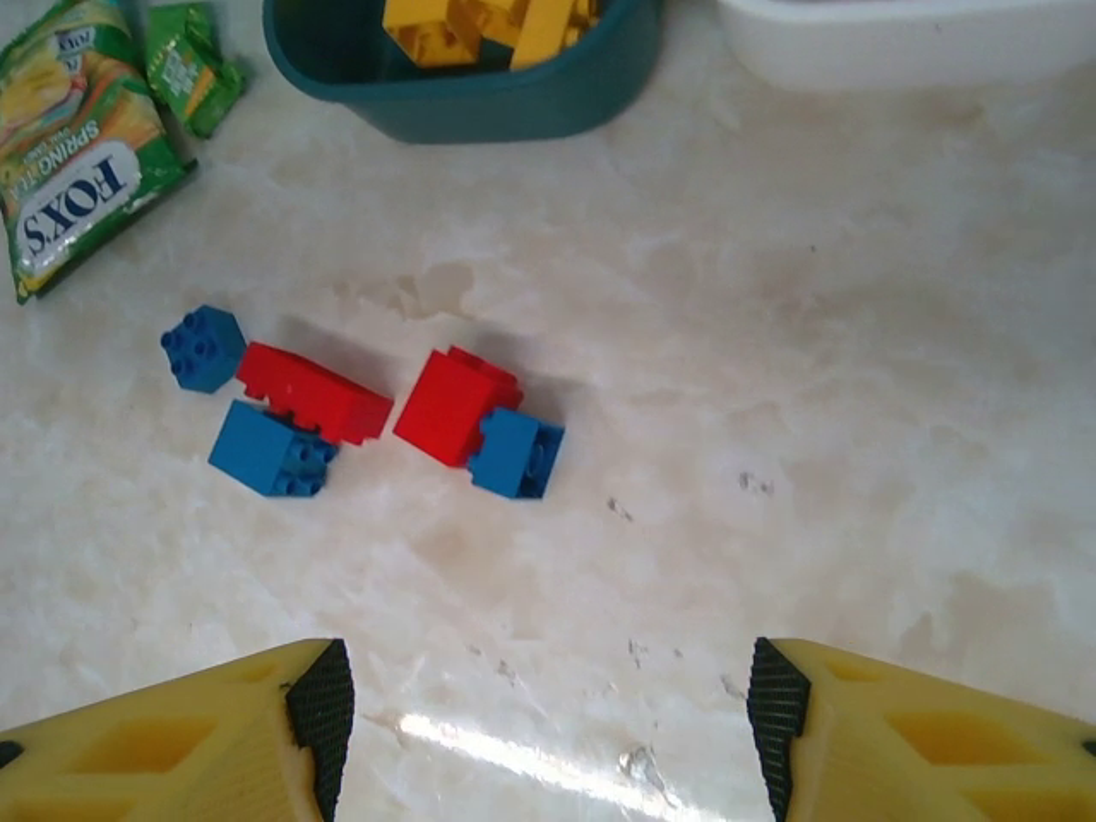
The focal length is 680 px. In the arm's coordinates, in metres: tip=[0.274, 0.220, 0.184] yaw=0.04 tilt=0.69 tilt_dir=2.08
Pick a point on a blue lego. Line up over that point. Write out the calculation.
Blue lego: at (202, 346)
Where the gripper would land: (712, 578)
Error right in the picture ~ -0.234 m
Error up in the picture ~ 0.106 m
Picture right, in the arm's axes = (cos(yaw), sin(yaw)) = (cos(0.04), sin(0.04)) = (0.999, 0.040)
Picture up, in the arm's axes = (-sin(yaw), cos(yaw)) = (-0.040, 0.999)
Move = error right * picture right + error up * picture up = -0.234 * (0.999, 0.040) + 0.106 * (-0.040, 0.999) = (-0.238, 0.097) m
Goal = tip + move = (0.274, 0.220) + (-0.238, 0.097) = (0.036, 0.317) m
Length of the move = sqrt((-0.238)**2 + 0.097**2) = 0.257 m
Lined up before the move (within 0.02 m)? 0.257 >= 0.02, so no
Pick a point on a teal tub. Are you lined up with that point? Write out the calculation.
Teal tub: at (333, 50)
Where the gripper would land: (712, 578)
Error right in the picture ~ -0.151 m
Error up in the picture ~ 0.232 m
Picture right, in the arm's axes = (cos(yaw), sin(yaw)) = (cos(0.04), sin(0.04)) = (0.999, 0.040)
Picture up, in the arm's axes = (-sin(yaw), cos(yaw)) = (-0.040, 0.999)
Move = error right * picture right + error up * picture up = -0.151 * (0.999, 0.040) + 0.232 * (-0.040, 0.999) = (-0.160, 0.226) m
Goal = tip + move = (0.274, 0.220) + (-0.160, 0.226) = (0.114, 0.446) m
Length of the move = sqrt((-0.160)**2 + 0.226**2) = 0.277 m
Lined up (within 0.02 m)? 0.277 >= 0.02, so no
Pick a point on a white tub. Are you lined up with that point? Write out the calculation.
White tub: at (805, 43)
Where the gripper would land: (712, 578)
Error right in the picture ~ 0.045 m
Error up in the picture ~ 0.174 m
Picture right, in the arm's axes = (cos(yaw), sin(yaw)) = (cos(0.04), sin(0.04)) = (0.999, 0.040)
Picture up, in the arm's axes = (-sin(yaw), cos(yaw)) = (-0.040, 0.999)
Move = error right * picture right + error up * picture up = 0.045 * (0.999, 0.040) + 0.174 * (-0.040, 0.999) = (0.038, 0.176) m
Goal = tip + move = (0.274, 0.220) + (0.038, 0.176) = (0.312, 0.396) m
Length of the move = sqrt(0.038**2 + 0.176**2) = 0.180 m
Lined up (within 0.02 m)? 0.180 >= 0.02, so no
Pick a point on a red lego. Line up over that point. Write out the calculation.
Red lego: at (298, 389)
Where the gripper would land: (712, 578)
Error right in the picture ~ -0.166 m
Error up in the picture ~ 0.079 m
Picture right, in the arm's axes = (cos(yaw), sin(yaw)) = (cos(0.04), sin(0.04)) = (0.999, 0.040)
Picture up, in the arm's axes = (-sin(yaw), cos(yaw)) = (-0.040, 0.999)
Move = error right * picture right + error up * picture up = -0.166 * (0.999, 0.040) + 0.079 * (-0.040, 0.999) = (-0.169, 0.072) m
Goal = tip + move = (0.274, 0.220) + (-0.169, 0.072) = (0.105, 0.292) m
Length of the move = sqrt((-0.169)**2 + 0.072**2) = 0.184 m
Lined up before the move (within 0.02 m)? 0.184 >= 0.02, so no
